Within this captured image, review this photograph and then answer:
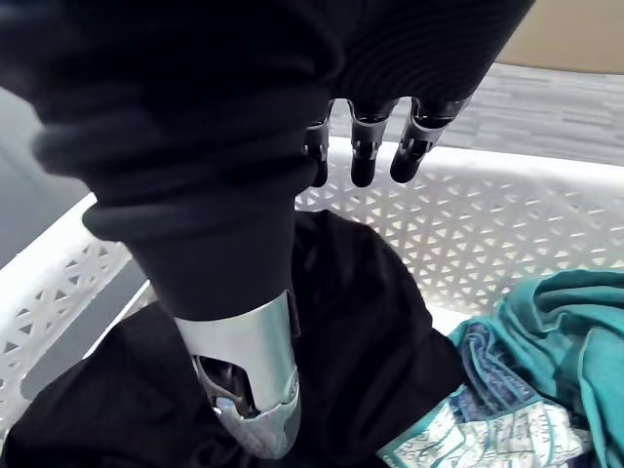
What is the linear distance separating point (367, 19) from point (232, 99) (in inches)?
1.13

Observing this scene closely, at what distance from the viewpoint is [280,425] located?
73 millimetres

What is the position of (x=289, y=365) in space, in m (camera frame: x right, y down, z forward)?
(-0.004, 0.029, 0.072)

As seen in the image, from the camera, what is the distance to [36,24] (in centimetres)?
3.4

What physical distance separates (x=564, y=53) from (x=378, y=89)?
9.79 inches

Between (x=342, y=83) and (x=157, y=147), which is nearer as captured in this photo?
(x=157, y=147)

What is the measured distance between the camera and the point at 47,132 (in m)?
0.043

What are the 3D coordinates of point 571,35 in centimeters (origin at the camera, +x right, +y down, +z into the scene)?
(18.9, -15.0, 20.2)

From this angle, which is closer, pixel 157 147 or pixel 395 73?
pixel 157 147

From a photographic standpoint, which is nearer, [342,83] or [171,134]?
[171,134]

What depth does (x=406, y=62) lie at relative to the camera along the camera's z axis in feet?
0.195

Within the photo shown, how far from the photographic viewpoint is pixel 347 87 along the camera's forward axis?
0.215 feet

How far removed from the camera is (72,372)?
123 millimetres

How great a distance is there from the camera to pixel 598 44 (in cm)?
19.9

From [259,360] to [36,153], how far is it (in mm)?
55

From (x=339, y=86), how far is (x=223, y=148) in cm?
3.6

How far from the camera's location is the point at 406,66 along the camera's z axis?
0.060 meters

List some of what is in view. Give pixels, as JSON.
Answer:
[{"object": "perforated basket wall", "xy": [487, 228]}, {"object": "black garment", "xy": [361, 302]}]
